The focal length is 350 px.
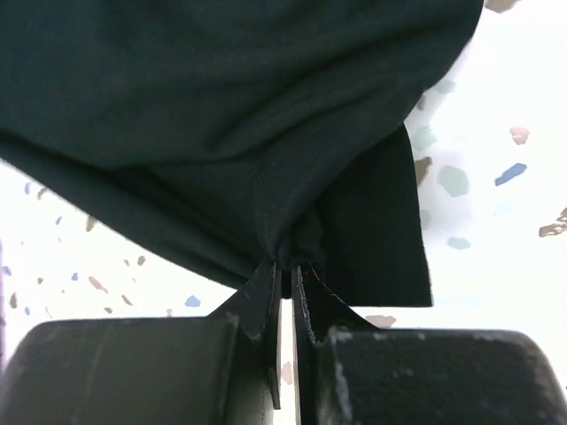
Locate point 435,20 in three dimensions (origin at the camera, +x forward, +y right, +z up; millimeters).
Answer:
(169, 71, 97)

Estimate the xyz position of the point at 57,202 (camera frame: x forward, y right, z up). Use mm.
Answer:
(336, -228, 15)

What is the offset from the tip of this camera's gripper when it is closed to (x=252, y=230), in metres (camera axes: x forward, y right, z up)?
(0.060, -0.022, 0.010)

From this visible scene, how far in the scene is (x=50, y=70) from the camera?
20.7cm

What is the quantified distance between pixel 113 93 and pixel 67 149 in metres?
0.048

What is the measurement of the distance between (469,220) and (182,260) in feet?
0.557

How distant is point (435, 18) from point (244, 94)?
0.340ft

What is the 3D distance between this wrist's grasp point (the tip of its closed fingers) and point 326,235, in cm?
5.1

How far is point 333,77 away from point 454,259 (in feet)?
0.399

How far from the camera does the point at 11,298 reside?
404 millimetres

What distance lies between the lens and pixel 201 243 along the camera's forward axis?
21.0 cm

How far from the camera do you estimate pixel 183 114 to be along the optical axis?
199 mm

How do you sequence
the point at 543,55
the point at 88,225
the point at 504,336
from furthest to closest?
the point at 88,225 > the point at 543,55 > the point at 504,336

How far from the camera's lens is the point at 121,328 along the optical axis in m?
0.034

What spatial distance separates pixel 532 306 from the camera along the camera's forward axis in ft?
0.603

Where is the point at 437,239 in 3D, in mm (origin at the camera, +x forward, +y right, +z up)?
(198, 84, -12)

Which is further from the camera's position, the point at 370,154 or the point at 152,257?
the point at 152,257

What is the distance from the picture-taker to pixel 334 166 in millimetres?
177

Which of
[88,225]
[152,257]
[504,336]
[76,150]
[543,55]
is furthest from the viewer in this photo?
[88,225]

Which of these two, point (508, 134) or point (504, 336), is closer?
point (504, 336)

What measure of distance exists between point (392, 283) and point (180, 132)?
0.147 meters

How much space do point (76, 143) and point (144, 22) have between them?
0.269ft

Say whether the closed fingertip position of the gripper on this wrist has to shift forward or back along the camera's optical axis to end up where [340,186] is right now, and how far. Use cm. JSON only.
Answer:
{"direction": "forward", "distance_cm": 4.6}

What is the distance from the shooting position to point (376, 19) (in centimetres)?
17.2

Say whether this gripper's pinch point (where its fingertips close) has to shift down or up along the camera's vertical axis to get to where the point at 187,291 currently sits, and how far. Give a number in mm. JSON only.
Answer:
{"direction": "down", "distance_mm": 43}

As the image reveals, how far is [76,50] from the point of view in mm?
201
